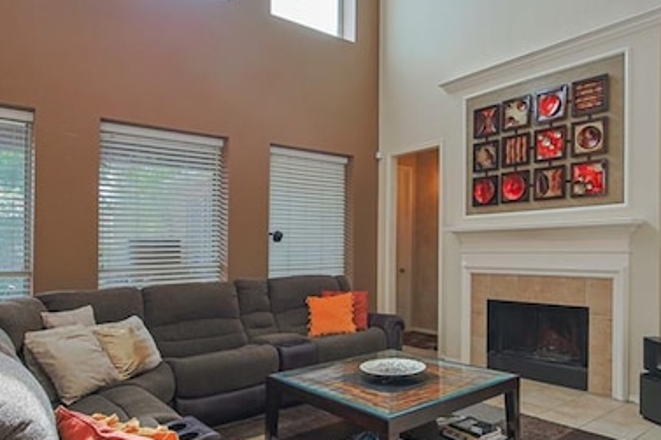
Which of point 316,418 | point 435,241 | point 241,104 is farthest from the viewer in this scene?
point 435,241

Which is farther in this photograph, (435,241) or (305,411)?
(435,241)

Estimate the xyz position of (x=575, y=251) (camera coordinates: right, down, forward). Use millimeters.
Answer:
(2053, 268, 4043)

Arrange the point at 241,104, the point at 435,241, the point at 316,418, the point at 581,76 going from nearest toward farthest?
the point at 316,418 < the point at 581,76 < the point at 241,104 < the point at 435,241

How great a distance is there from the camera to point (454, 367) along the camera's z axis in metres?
2.88

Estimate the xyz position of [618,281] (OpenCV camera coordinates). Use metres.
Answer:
(2.25, 0.48, 3.75)

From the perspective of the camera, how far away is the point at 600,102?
13.0 ft

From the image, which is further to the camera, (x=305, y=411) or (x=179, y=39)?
(x=179, y=39)

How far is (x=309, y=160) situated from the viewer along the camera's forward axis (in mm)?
5552

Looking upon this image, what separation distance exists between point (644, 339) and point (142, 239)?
4.04m

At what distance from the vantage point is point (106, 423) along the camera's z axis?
1.30 m

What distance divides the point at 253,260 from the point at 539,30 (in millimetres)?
3420

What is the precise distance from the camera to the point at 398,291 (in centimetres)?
682

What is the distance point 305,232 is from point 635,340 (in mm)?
3279

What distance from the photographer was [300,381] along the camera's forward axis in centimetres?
265

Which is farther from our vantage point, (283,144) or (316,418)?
(283,144)

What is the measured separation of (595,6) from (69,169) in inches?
175

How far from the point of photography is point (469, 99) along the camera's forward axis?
198 inches

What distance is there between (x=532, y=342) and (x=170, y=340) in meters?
3.19

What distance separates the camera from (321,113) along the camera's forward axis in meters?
5.56

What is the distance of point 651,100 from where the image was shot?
365 centimetres

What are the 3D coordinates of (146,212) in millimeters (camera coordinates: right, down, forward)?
(-1589, -51, 4425)

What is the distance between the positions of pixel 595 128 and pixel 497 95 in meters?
1.06
